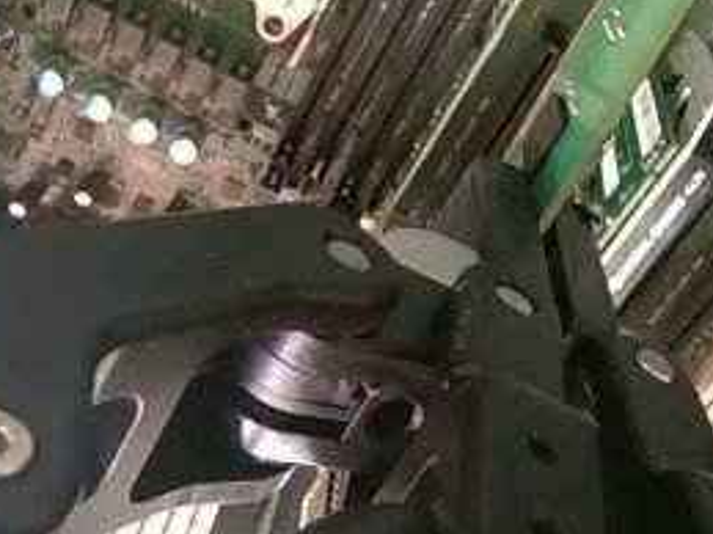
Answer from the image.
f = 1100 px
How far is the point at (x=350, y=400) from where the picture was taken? 117 millimeters
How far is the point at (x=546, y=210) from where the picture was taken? 154 millimeters
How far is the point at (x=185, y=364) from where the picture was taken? 102 millimeters
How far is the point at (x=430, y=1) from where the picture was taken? 290 millimeters
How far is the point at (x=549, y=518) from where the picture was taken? 86 millimeters
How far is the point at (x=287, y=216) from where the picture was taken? 120 millimeters
